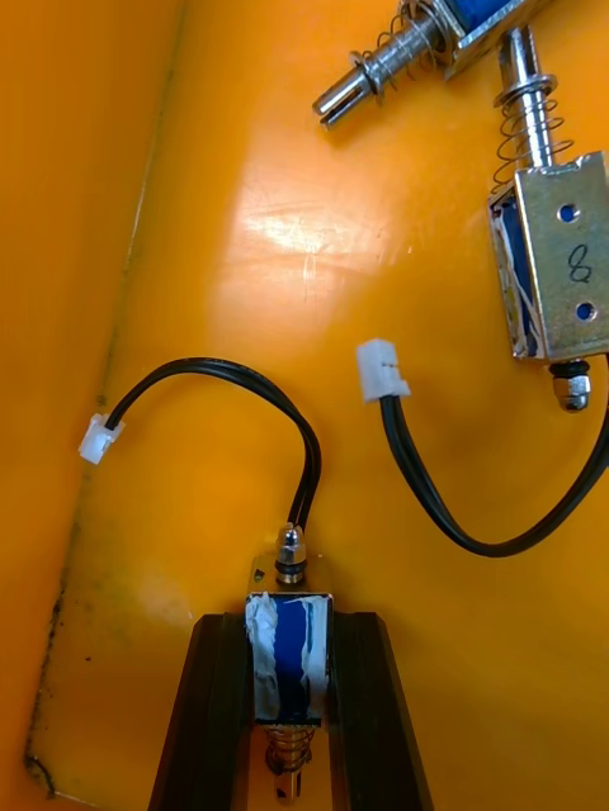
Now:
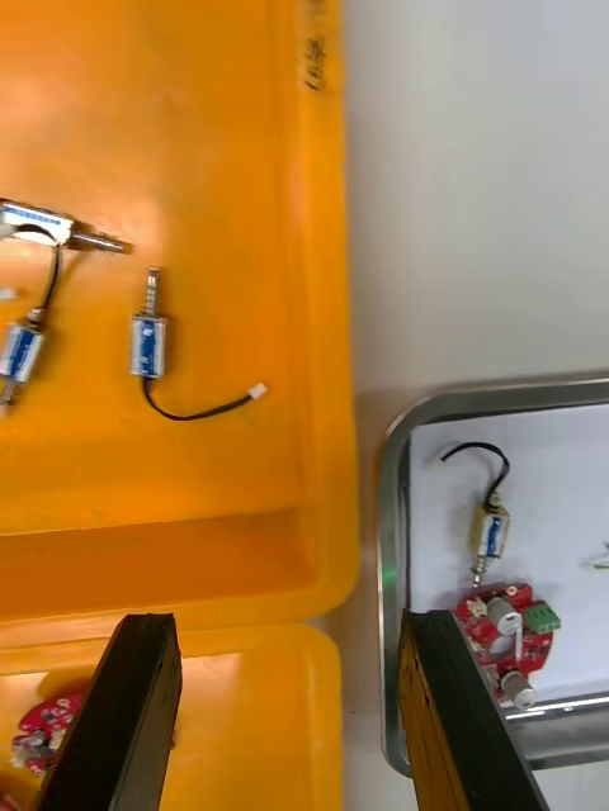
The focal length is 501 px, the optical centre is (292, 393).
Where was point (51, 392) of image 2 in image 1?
out of view
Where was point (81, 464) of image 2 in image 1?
out of view
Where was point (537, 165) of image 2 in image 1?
out of view
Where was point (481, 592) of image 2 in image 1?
out of view
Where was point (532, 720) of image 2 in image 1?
out of view
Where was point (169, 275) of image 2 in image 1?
out of view
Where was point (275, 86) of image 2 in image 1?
out of view
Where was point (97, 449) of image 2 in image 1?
out of view
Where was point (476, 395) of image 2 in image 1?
out of view
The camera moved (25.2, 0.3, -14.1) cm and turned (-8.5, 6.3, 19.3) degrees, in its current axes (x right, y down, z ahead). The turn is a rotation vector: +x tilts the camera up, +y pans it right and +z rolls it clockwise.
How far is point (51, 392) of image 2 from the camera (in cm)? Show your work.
Match in image 1: out of view, so can't triangulate
Depth by eye: about 25.6 cm
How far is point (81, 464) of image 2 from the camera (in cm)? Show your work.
Match in image 1: out of view, so can't triangulate
Depth by eye: about 26.8 cm
